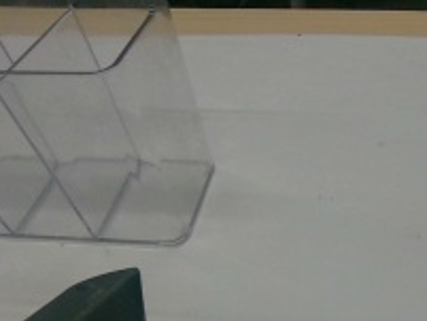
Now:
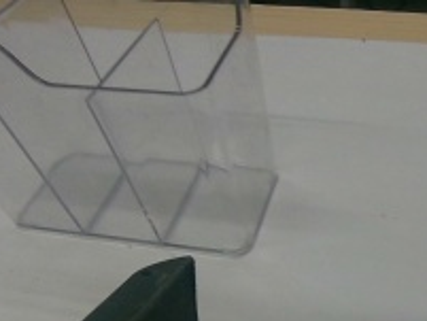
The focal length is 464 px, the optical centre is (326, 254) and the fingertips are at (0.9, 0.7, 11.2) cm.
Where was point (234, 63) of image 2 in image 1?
[149, 44]
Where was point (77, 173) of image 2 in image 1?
[3, 176]
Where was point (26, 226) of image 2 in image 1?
out of view
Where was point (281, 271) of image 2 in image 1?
[219, 258]
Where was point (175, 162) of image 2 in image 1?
[104, 160]
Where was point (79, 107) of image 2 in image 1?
out of view
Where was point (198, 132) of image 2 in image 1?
[126, 128]
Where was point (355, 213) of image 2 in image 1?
[293, 197]
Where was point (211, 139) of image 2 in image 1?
[139, 133]
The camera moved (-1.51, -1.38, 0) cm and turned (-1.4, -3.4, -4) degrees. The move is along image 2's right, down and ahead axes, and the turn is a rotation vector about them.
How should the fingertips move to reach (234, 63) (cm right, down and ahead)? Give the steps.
Match in image 1: (149, 44)
Lens distortion: small
Corrected for the turn = (149, 44) rotated by (1.4, 3.4, 4) degrees = (193, 24)
Disparity in x = 193 - 234 = -41 px
Pixels from centre = 193 - 326 = -133 px
Depth = (focal length * move right - pixels from centre * move ahead) / disparity = (464 * (-1.51) - (-133) * 0) / (-41) = (-700.64 - 0) / (-41) = -700.64 / (-41) = 17.1 cm
Right of the camera = (x - centre x) * depth / focal length = (234 - 326) * 17.1 / 464 = -3.4 cm
Down from the camera = (y - centre y) * depth / focal length = (63 - 254) * 17.1 / 464 = -7.0 cm
From the fingertips = (right, down, depth) - fingertips = (-3.4, -7.0, 17.1) - (0.9, 0.7, 11.2) = (-4.3, -7.7, 5.9) cm
Between the fingers? no
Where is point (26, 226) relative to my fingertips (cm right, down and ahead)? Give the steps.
Match in image 1: out of view, so can't triangulate
Estimated depth ~ 23.3 cm
Right of the camera = (x - centre x) * depth / focal length = (26 - 326) * 23.3 / 464 = -15.1 cm
Down from the camera = (y - centre y) * depth / focal length = (226 - 254) * 23.3 / 464 = -1.4 cm
From the fingertips = (right, down, depth) - fingertips = (-15.1, -1.4, 23.3) - (0.9, 0.7, 11.2) = (-16.0, -2.1, 12.1) cm
Between the fingers? no
